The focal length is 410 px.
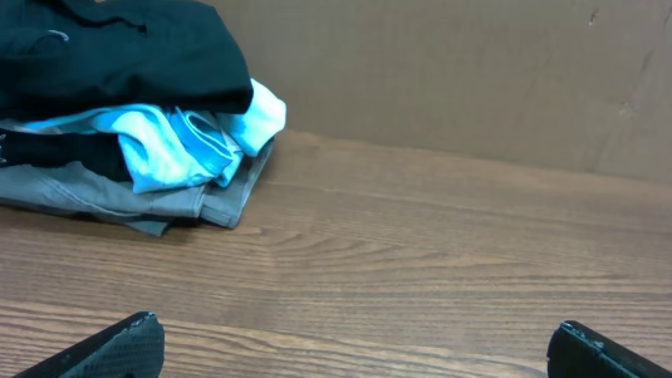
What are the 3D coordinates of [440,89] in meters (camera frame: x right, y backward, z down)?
(0.147, -0.568, -0.140)

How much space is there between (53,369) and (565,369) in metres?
0.098

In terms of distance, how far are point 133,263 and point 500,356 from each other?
30.2cm

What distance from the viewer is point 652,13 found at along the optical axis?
0.495 metres

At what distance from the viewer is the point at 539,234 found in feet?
1.470

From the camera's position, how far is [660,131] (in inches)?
22.61

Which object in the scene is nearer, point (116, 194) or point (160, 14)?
point (116, 194)

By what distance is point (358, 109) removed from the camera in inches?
23.37

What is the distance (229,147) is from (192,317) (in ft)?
0.547

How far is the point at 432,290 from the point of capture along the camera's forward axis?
355 mm

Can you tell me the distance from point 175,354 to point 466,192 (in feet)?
1.243

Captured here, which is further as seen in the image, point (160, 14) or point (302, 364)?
point (160, 14)

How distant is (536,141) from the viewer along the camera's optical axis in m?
0.598

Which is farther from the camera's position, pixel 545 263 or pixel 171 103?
pixel 545 263

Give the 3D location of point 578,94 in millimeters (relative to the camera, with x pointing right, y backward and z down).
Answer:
(343, -556, -134)

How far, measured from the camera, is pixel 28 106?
322mm

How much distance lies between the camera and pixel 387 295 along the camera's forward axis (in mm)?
343

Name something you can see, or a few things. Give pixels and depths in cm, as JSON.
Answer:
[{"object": "cardboard wall", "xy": [521, 53], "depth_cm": 53.4}]
